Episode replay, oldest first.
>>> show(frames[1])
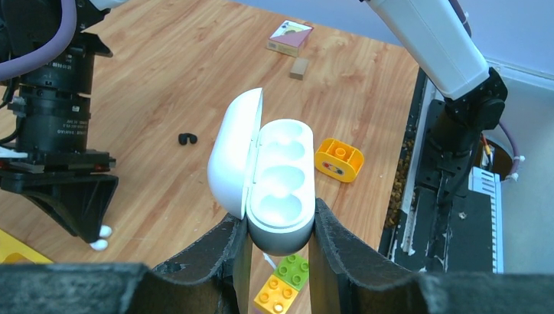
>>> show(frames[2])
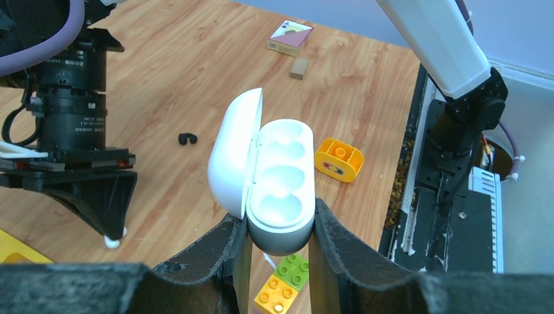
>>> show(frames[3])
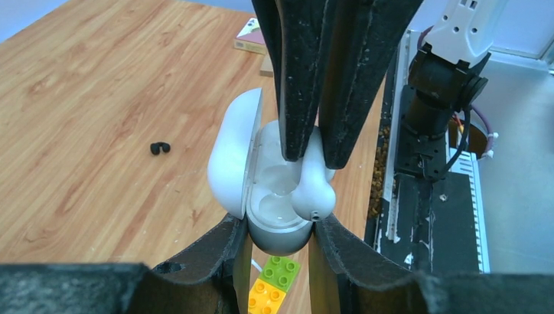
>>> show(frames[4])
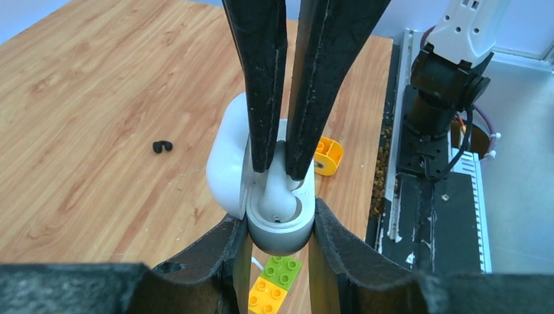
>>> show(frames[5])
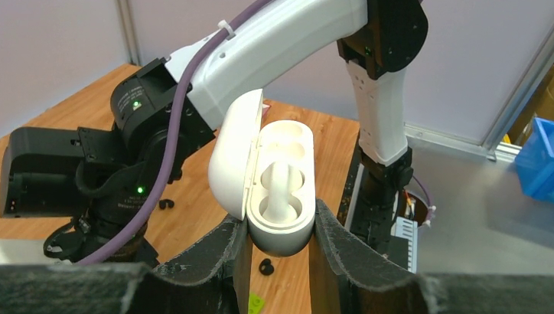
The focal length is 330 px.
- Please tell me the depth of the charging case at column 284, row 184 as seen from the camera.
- 11.2cm
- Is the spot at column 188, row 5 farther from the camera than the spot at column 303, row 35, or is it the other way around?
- the spot at column 188, row 5
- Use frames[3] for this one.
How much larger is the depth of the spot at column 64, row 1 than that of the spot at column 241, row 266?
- 65.7cm
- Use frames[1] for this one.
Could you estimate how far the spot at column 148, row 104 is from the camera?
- 53.1cm
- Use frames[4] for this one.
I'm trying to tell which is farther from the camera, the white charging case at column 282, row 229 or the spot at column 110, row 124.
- the spot at column 110, row 124
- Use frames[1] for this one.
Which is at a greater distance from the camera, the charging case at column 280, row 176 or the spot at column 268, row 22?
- the spot at column 268, row 22
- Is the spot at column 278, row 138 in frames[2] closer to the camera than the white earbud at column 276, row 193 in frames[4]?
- no
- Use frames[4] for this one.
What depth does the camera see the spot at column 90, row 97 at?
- 53.8cm
